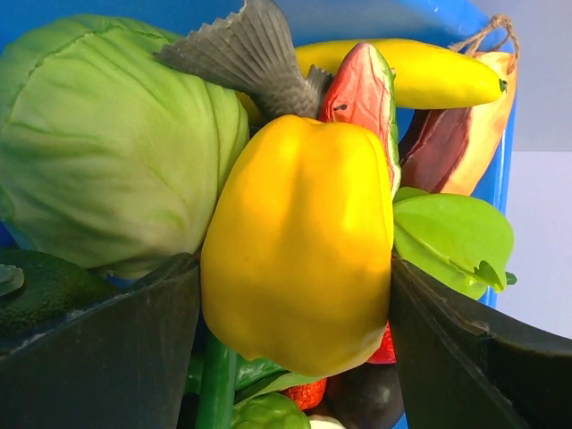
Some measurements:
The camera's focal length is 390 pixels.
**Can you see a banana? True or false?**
true

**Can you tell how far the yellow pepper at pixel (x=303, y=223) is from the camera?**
116 mm

